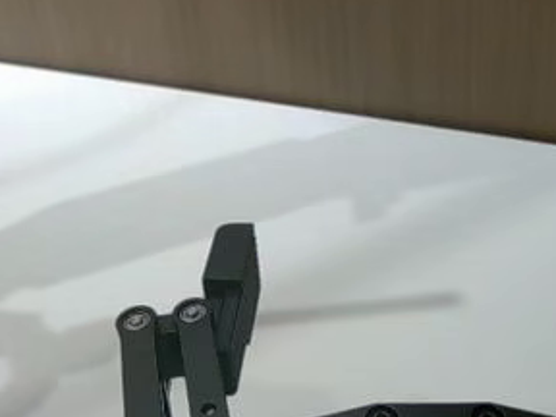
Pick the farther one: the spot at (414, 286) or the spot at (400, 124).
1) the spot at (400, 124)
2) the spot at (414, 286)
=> 1)
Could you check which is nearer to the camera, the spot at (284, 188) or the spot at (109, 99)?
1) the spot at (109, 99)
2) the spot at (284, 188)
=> 2)
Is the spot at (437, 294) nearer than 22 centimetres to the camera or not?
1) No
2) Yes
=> 1)
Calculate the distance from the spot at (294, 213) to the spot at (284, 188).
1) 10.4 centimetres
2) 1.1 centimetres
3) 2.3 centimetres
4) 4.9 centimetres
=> 3)
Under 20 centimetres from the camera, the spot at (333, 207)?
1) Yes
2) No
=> 2)
